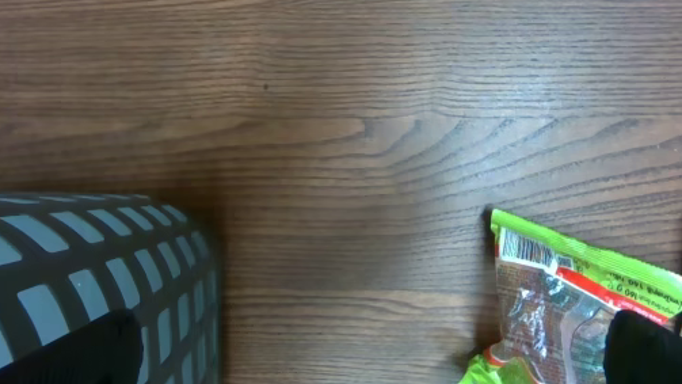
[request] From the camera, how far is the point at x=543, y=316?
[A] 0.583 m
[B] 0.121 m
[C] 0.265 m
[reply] [C] 0.265 m
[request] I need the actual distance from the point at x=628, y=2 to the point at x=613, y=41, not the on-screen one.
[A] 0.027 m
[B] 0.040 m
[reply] [A] 0.027 m
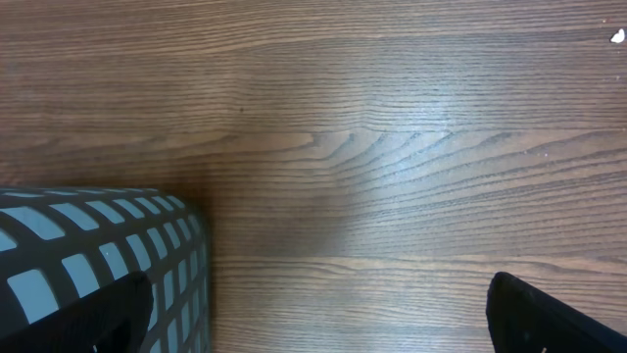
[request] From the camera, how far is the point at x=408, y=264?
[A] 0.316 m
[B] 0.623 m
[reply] [A] 0.316 m
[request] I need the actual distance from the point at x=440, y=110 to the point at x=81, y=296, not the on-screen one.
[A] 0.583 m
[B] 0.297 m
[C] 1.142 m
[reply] [B] 0.297 m
